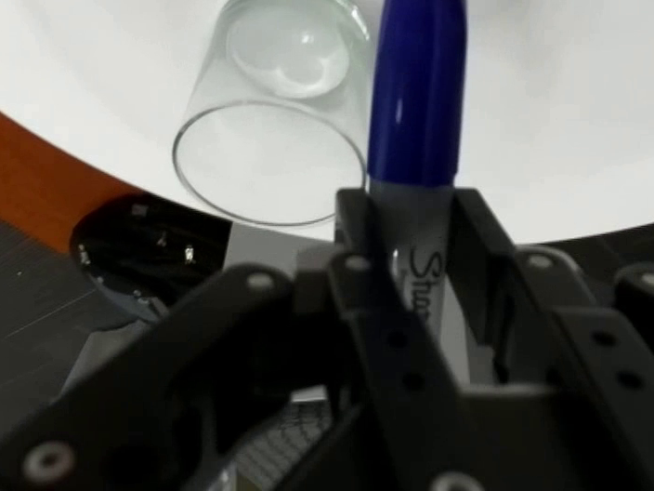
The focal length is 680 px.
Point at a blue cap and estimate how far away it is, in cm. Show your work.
Location: (414, 134)
Edge pixels: (375, 63), (465, 70)
Apparent size = √((465 − 375)² + (70 − 63)²) = 90 px
True size ≈ 1.8 cm
Distance from the camera = focal length × true size ÷ apparent size = 680 × 1.8 ÷ 90 = 13.6 cm
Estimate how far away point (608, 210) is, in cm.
39.9
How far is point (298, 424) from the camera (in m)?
1.116
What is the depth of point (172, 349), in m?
0.102
